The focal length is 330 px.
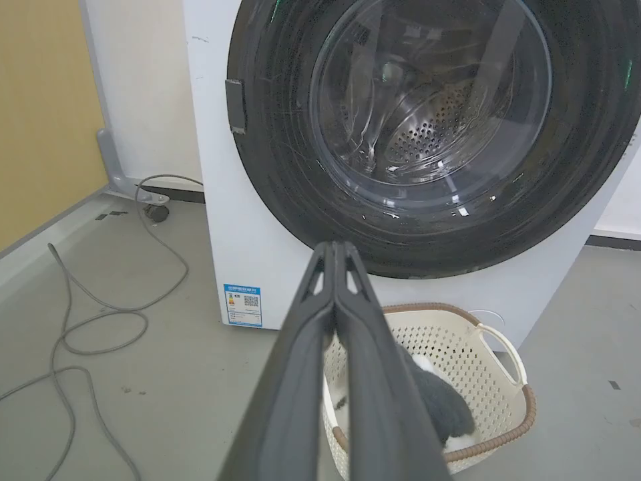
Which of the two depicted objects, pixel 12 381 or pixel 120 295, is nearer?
pixel 12 381

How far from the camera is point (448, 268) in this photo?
51.1 centimetres

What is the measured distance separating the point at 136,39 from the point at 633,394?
150.5cm

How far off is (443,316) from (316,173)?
358 mm

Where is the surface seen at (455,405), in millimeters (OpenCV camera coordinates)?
(199, 245, 473)

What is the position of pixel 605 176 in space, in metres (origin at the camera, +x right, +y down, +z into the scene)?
(0.370, -0.083, 0.392)

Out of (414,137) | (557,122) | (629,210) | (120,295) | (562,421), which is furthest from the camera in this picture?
(629,210)

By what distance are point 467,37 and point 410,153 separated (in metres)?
0.17

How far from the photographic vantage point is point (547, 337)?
751 mm

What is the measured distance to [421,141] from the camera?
1.611 ft

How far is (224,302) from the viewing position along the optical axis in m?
0.66

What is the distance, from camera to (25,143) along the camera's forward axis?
2.608 ft

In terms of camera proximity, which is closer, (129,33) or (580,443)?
(580,443)

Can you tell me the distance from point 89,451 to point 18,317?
0.41m

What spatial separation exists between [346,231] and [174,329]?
0.47 meters

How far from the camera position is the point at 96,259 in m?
0.92

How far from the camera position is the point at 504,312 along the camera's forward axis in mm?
605

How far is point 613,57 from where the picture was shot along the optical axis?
1.066 feet

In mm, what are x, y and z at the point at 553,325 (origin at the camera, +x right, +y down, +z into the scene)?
(584, 215, 780)

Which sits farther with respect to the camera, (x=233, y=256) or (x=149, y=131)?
(x=149, y=131)

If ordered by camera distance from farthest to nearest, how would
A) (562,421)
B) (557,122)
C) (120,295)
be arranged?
(120,295)
(562,421)
(557,122)

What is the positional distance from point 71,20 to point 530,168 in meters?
1.12

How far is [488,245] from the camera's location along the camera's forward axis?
1.582 feet
